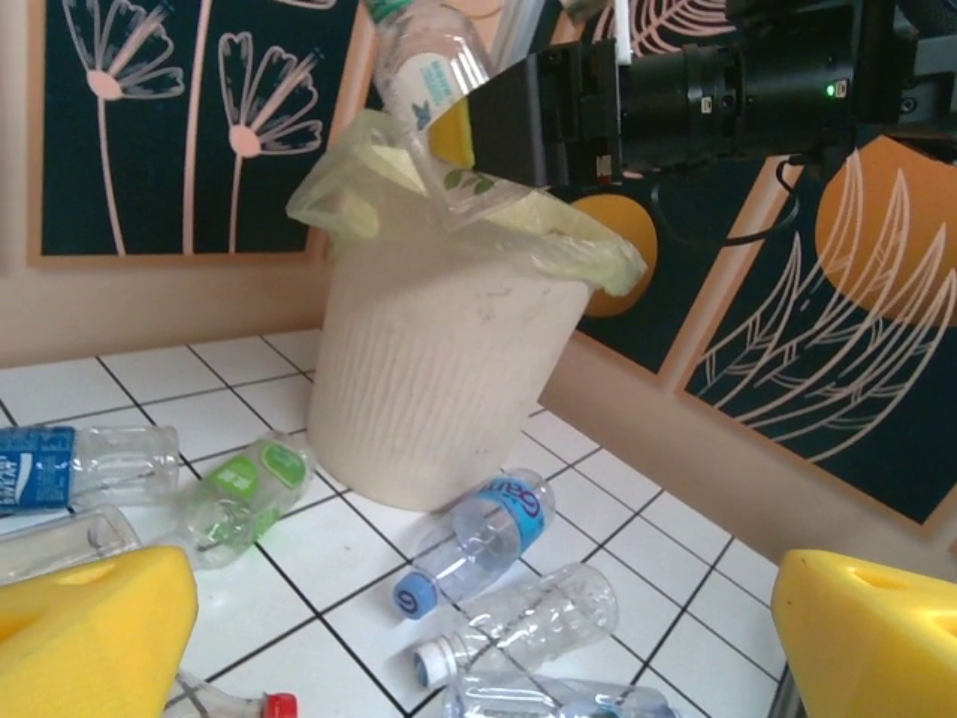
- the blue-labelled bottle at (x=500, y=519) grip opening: 7.0 cm
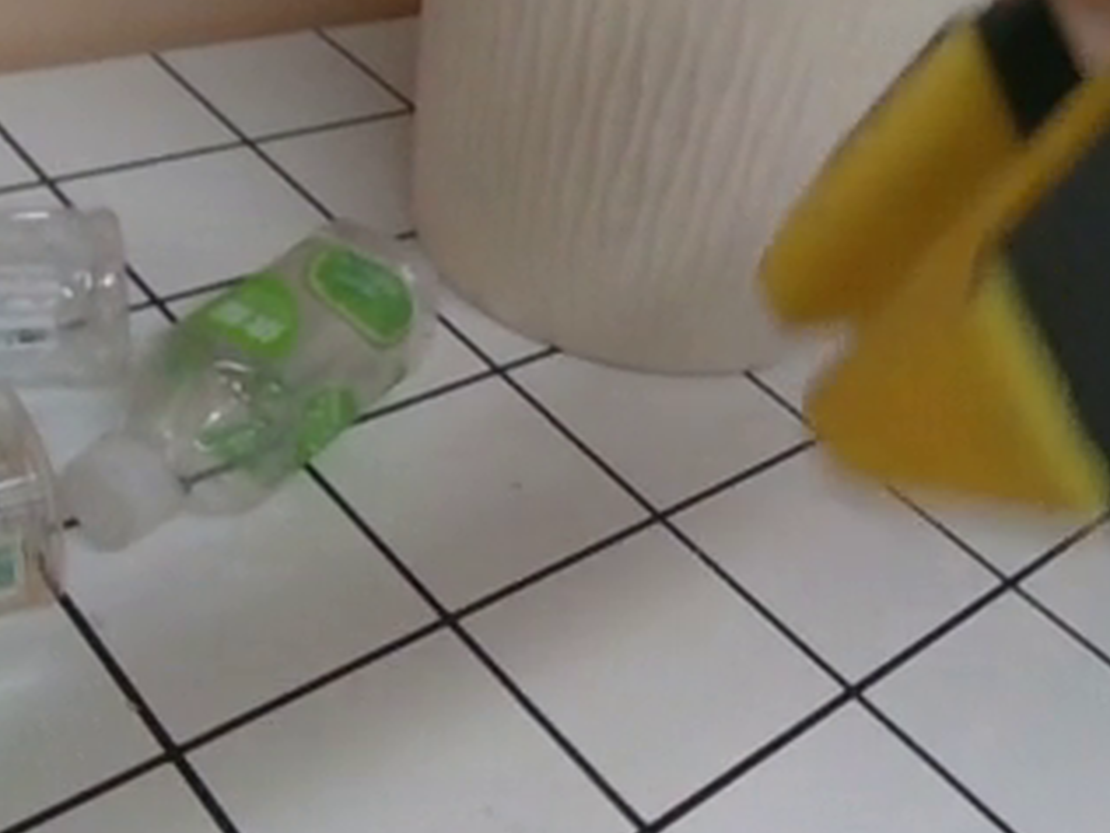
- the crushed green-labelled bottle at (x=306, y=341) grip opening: 6.4 cm
